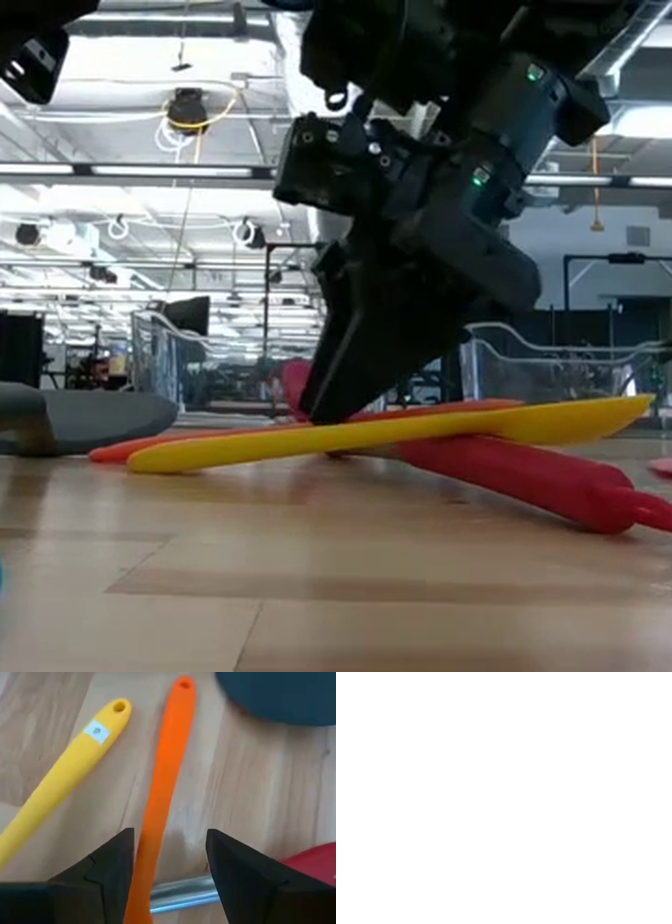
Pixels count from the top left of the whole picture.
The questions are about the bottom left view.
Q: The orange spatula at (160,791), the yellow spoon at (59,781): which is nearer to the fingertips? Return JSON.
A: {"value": "orange spatula"}
